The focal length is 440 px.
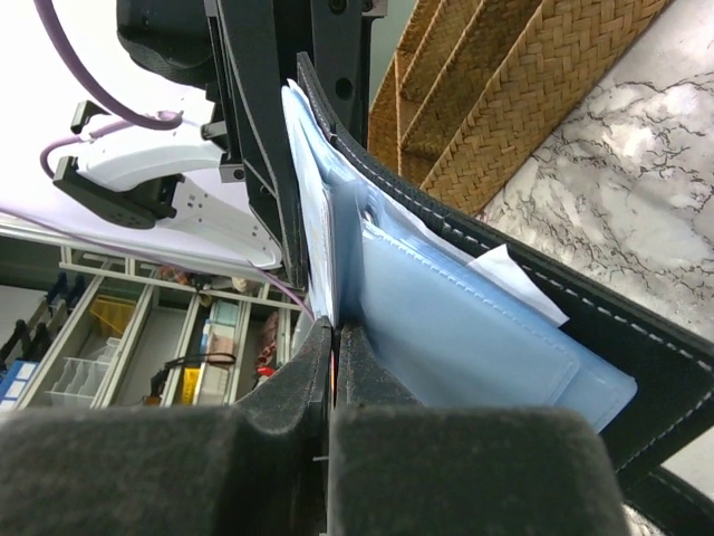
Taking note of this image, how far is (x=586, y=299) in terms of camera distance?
0.084 m

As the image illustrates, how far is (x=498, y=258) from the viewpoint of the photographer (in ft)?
0.296

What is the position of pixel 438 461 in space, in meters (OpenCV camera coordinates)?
(0.006, 0.013, 0.031)

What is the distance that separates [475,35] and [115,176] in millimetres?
359

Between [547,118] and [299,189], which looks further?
[547,118]

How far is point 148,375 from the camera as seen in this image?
8.532 ft

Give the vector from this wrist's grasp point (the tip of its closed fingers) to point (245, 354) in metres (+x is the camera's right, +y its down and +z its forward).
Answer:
(-0.757, 0.534, 2.756)

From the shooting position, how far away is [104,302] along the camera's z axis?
281.3 centimetres

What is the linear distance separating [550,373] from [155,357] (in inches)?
117.44

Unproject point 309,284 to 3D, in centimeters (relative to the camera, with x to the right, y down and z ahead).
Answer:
(-2.1, 0.5, 17.8)

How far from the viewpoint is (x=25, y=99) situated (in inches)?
30.15

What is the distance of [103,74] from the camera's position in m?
0.773

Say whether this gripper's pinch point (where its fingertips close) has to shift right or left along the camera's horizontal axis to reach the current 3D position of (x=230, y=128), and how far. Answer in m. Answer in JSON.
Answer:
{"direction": "left", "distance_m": 0.062}

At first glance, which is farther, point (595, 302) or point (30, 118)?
point (30, 118)

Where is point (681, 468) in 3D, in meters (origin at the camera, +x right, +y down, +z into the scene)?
(0.133, 0.082, 0.179)

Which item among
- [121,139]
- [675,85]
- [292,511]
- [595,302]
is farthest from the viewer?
[121,139]

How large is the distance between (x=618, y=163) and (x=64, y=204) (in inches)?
39.52

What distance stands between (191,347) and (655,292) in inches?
111.71

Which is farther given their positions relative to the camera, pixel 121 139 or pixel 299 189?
pixel 121 139

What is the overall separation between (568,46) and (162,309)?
3.193 meters

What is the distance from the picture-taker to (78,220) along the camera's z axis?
916mm

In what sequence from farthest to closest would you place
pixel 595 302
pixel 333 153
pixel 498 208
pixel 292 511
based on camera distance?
1. pixel 498 208
2. pixel 333 153
3. pixel 595 302
4. pixel 292 511

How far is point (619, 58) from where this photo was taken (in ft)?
0.832

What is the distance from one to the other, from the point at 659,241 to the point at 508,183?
0.151 meters

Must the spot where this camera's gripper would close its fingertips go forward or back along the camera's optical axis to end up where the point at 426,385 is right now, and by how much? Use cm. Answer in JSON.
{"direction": "back", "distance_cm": 3.5}

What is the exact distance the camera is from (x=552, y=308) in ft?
0.283

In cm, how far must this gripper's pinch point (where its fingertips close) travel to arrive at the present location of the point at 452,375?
5.2
